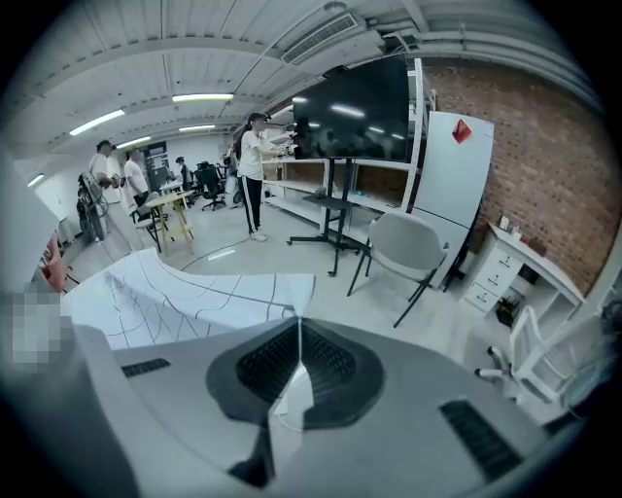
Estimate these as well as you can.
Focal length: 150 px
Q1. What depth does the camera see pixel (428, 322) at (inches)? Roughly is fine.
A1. Roughly 34 in.

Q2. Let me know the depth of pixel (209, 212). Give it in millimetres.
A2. 3066 mm or so.

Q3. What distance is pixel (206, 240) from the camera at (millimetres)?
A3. Maybe 1937 mm.

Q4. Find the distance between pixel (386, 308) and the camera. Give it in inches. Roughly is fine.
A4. Pixel (386, 308) sits about 40 in away.

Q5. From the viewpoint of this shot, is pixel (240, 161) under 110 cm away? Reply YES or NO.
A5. NO

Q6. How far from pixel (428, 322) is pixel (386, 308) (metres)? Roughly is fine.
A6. Close to 0.36 m.

